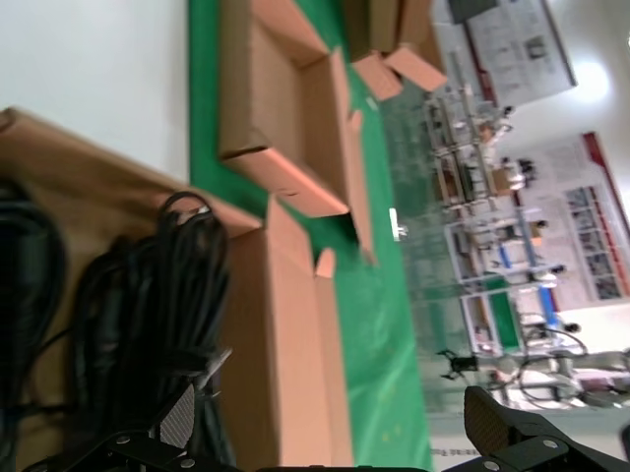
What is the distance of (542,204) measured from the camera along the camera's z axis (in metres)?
4.56

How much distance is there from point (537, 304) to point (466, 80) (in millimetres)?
2938

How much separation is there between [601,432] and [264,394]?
1.56 m

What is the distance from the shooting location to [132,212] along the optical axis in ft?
0.86

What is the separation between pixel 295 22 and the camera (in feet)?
1.70

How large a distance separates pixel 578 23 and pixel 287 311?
5850 millimetres

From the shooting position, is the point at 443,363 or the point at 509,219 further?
the point at 509,219

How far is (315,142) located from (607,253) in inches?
192.22

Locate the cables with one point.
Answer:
[158,325]

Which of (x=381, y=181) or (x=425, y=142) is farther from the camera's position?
(x=425, y=142)

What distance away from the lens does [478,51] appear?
4.98m

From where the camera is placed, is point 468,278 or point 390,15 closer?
point 390,15

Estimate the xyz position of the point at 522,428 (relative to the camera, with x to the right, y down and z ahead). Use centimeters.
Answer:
(5.9, 5.5, 11.0)

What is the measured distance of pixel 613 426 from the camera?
1.33m

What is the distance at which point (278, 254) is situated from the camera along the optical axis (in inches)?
13.82

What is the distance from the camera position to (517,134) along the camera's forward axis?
4782 mm

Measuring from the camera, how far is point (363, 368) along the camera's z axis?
58.1 cm

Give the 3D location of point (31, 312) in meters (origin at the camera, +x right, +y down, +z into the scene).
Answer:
(-0.128, 0.034, 0.171)
